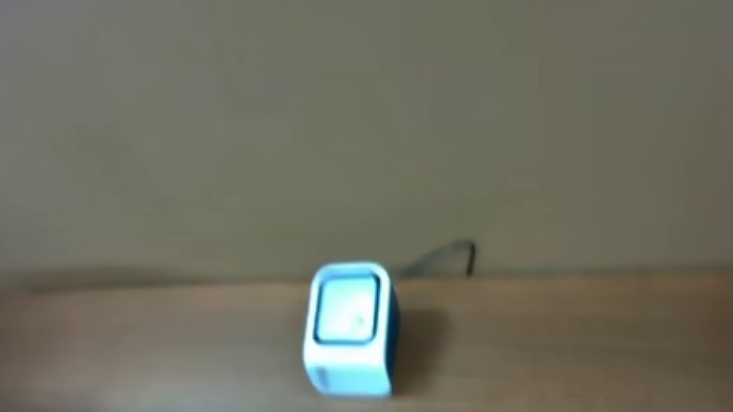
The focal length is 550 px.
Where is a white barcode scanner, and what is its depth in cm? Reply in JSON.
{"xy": [353, 313], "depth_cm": 57.3}
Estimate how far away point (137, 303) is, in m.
0.781
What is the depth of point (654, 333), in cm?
55.8
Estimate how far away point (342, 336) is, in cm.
56.6
